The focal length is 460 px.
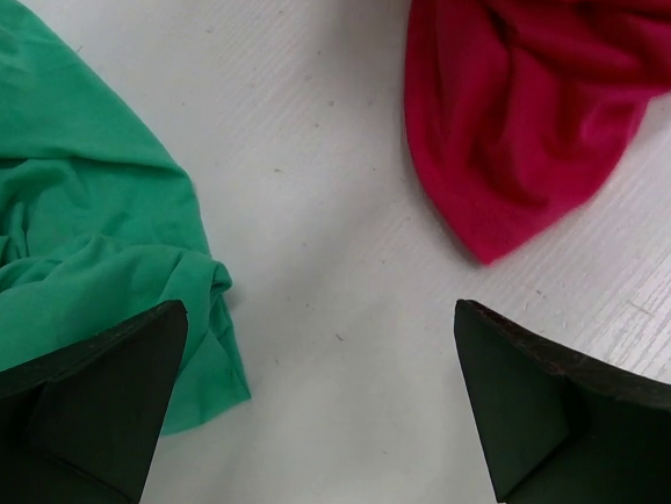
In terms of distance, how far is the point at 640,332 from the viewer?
188 mm

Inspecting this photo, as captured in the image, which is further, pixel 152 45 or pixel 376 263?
pixel 152 45

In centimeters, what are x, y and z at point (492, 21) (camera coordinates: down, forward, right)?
(-10.4, 20.5, 7.1)

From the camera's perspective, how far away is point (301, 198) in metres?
0.225

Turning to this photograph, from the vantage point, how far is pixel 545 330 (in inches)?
7.68

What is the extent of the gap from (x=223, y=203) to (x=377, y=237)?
8.1 cm

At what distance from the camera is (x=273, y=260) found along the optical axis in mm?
222

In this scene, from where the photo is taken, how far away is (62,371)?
87mm

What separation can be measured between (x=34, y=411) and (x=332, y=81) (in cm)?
20.1

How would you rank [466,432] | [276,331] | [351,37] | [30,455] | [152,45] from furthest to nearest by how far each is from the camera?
[152,45] → [351,37] → [276,331] → [466,432] → [30,455]

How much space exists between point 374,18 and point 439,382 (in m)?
0.184

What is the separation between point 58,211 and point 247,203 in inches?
4.13

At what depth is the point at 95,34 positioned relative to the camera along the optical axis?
26.6cm

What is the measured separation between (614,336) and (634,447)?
152mm

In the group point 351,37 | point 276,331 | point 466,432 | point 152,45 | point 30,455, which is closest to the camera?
point 30,455

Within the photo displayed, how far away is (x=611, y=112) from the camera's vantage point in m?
0.198

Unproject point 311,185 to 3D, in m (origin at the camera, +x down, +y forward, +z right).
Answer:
(-0.033, 0.225, -0.012)

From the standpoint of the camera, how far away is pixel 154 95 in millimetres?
251

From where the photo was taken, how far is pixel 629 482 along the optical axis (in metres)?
0.062

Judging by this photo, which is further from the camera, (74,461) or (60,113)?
(60,113)

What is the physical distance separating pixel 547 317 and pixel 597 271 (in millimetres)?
30

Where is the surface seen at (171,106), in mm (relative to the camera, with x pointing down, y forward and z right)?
(-79, 248, -90)

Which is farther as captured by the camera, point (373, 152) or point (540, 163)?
point (373, 152)
